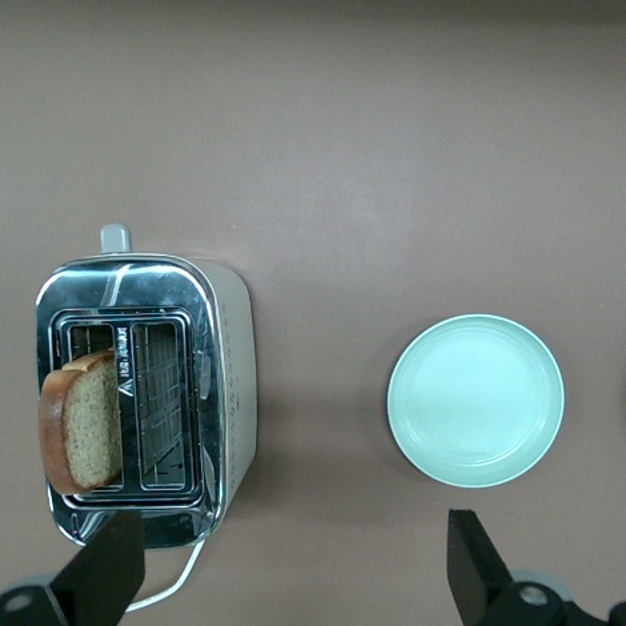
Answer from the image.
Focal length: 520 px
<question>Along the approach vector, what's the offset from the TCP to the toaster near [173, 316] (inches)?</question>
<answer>roughly 9.9 inches</answer>
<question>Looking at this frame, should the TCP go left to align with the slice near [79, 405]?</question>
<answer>yes</answer>
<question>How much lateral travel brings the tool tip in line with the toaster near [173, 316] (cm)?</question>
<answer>left 11.5 centimeters</answer>
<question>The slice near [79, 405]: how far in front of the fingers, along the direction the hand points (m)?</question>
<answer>roughly 0.226 meters</answer>
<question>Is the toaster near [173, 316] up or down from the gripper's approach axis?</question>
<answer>up</answer>
